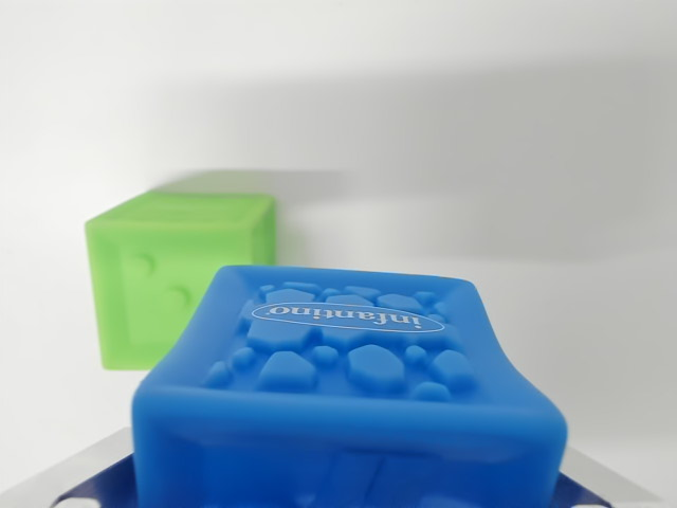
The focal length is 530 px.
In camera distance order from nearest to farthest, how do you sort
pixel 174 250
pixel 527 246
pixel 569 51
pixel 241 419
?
pixel 241 419
pixel 174 250
pixel 569 51
pixel 527 246

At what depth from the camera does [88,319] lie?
0.242 meters

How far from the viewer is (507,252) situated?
232 mm

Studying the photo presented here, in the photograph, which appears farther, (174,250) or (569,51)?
(569,51)

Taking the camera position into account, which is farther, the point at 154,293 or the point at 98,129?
the point at 98,129

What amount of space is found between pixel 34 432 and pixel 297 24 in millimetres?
223

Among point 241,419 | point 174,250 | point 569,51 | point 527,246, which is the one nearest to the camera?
point 241,419

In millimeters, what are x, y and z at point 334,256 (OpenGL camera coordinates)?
(-5, 0, -233)

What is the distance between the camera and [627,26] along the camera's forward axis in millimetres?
207

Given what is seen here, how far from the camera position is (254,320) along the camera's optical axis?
87mm

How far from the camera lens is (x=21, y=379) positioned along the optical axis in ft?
0.823

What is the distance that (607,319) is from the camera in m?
0.240

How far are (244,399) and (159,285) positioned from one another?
126 mm

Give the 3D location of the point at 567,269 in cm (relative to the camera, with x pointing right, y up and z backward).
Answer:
(9.6, -0.6, -23.4)

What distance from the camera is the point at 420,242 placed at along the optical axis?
23.1cm

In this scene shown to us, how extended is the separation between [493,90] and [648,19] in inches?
2.48

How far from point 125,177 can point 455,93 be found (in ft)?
0.457

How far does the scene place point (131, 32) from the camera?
0.208 metres

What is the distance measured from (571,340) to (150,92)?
20.9cm

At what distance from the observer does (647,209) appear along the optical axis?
226 mm

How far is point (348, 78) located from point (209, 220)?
80 mm

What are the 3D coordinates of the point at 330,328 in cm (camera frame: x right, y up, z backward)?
(-0.3, -1.2, -8.6)

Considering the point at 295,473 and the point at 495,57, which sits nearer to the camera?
the point at 295,473
